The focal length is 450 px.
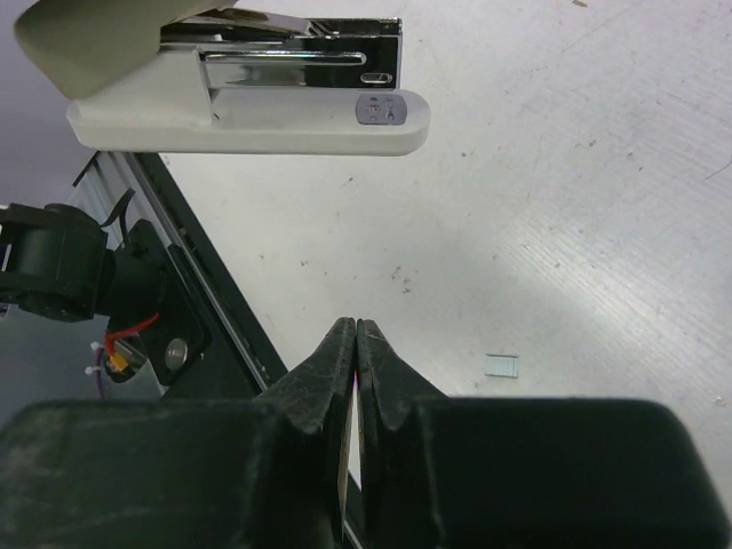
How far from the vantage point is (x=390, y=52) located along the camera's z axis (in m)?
0.122

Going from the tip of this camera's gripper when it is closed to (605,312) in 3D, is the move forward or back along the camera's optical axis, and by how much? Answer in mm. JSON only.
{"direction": "forward", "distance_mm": 105}

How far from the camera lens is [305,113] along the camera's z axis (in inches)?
4.93

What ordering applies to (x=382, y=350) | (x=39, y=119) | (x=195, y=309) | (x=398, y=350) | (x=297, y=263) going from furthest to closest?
(x=39, y=119)
(x=195, y=309)
(x=297, y=263)
(x=398, y=350)
(x=382, y=350)

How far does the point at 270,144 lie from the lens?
0.129 meters

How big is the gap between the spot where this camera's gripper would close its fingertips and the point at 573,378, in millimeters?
166

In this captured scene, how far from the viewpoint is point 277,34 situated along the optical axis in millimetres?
118

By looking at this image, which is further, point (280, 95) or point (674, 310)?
point (674, 310)

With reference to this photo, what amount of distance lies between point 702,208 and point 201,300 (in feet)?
1.289

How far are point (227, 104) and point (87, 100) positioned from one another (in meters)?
0.037

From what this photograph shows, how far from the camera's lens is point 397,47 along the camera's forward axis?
12.1 centimetres

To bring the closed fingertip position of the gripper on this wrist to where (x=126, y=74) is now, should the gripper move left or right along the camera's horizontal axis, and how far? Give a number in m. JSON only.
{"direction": "left", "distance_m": 0.058}

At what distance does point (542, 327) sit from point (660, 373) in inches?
2.49

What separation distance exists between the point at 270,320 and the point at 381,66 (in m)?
0.290

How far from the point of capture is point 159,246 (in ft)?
1.583

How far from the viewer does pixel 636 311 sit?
247 mm

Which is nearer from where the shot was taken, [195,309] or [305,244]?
[305,244]

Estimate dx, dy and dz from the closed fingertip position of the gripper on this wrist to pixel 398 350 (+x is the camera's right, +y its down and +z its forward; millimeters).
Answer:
(27, 35, 165)

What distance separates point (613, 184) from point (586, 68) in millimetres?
89

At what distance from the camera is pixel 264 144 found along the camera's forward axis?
0.128m

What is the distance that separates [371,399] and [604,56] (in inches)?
12.31

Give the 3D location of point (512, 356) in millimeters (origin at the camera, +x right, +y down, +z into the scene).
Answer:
(91, 51, 274)

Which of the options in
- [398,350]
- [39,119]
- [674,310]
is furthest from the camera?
[39,119]

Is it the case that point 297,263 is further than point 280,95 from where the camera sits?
Yes

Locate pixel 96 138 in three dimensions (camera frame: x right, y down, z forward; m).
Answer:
(-0.077, -0.039, 0.129)

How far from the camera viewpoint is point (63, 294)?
35.2cm

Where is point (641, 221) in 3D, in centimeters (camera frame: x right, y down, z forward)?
(16.0, -3.0, 25.8)
